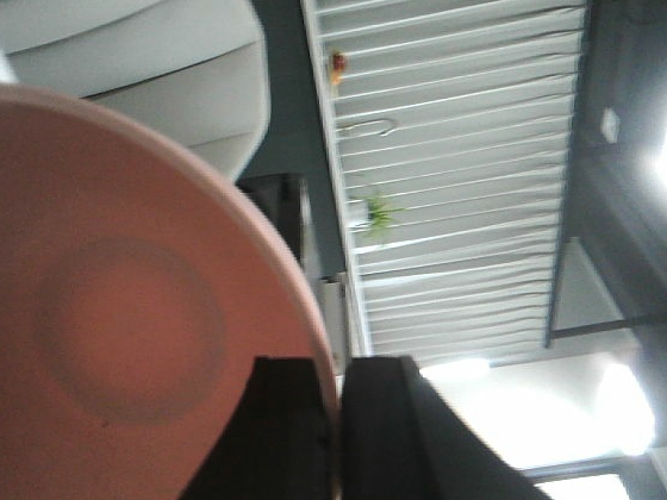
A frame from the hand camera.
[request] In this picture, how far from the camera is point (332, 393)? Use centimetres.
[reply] about 10.0 centimetres
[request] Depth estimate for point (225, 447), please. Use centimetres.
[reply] about 8.4 centimetres
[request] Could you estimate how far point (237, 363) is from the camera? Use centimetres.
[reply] about 15.1 centimetres
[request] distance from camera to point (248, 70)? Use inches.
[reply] about 42.2 inches
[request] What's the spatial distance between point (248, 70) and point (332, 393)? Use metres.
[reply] about 1.046 metres
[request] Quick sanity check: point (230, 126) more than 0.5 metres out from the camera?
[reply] yes
